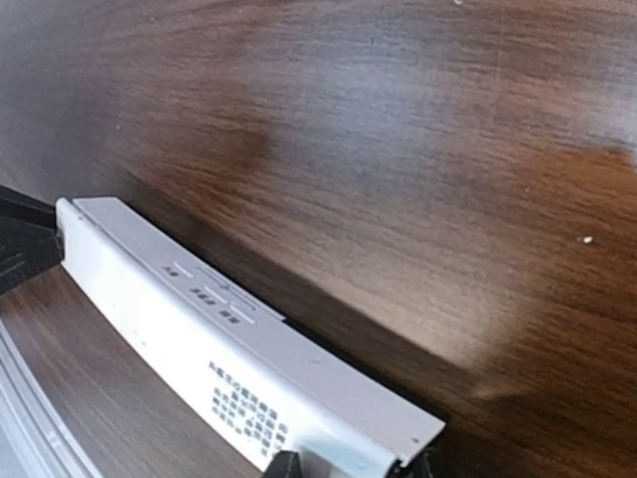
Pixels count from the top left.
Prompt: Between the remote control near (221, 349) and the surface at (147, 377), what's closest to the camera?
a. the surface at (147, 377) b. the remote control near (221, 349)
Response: b

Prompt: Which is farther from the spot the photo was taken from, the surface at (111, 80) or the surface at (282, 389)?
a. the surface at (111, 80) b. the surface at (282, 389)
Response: a

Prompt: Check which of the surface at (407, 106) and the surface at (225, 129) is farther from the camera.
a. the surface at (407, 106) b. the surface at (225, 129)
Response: b

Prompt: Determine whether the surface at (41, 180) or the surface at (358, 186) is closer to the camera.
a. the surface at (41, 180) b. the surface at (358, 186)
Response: b

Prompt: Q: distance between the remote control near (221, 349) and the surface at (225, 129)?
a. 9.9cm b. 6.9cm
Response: b

